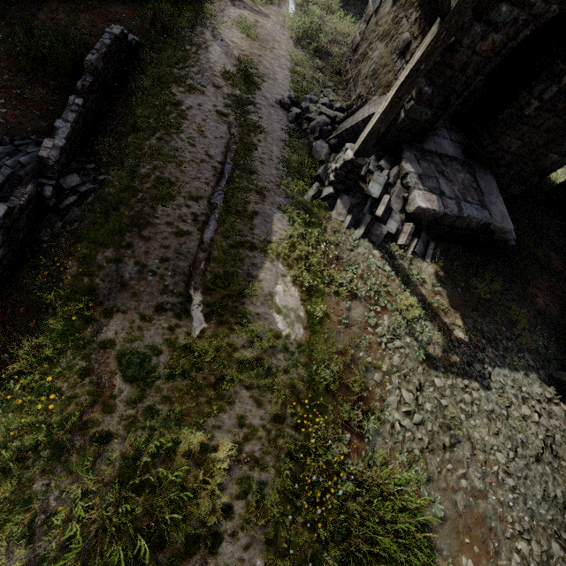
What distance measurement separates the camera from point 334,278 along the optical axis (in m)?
6.39

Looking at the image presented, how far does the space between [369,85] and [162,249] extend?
877cm

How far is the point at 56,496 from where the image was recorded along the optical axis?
129 inches

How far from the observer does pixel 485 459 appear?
216 inches

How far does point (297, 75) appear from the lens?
9875 millimetres

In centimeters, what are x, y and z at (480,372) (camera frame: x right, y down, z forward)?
(456, 207, 653)

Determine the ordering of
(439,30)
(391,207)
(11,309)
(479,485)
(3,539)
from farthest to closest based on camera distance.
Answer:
(391,207), (479,485), (439,30), (11,309), (3,539)

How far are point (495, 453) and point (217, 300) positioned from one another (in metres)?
6.27

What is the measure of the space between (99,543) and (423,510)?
15.3ft

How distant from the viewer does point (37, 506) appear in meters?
3.19

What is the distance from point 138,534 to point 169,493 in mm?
552

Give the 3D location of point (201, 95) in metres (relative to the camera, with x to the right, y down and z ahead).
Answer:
(-2.20, -5.04, 7.62)

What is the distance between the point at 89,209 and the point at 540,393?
34.6 feet

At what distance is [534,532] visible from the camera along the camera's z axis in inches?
202

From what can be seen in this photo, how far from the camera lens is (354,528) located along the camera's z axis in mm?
3971

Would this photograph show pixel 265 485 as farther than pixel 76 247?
No

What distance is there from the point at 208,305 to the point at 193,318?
354mm

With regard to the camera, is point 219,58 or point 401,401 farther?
point 219,58

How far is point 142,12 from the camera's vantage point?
8516mm

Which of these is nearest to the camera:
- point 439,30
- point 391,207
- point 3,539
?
point 3,539

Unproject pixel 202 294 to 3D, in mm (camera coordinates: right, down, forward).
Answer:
(-1437, 214, 5082)

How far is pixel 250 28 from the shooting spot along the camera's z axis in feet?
34.1

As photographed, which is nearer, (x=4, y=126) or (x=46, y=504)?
(x=46, y=504)
